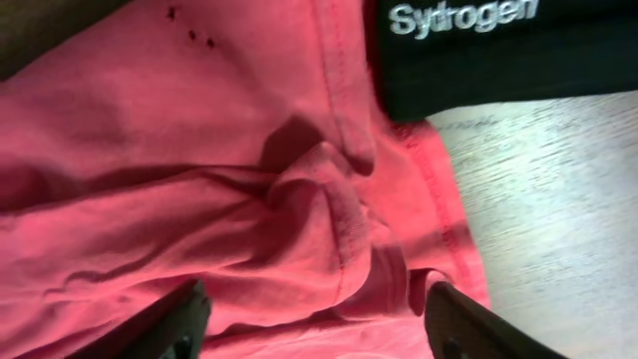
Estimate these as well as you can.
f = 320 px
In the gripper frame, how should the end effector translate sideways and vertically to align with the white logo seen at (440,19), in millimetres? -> right 42 / up 75
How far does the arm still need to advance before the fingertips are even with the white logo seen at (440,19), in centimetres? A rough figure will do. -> 5
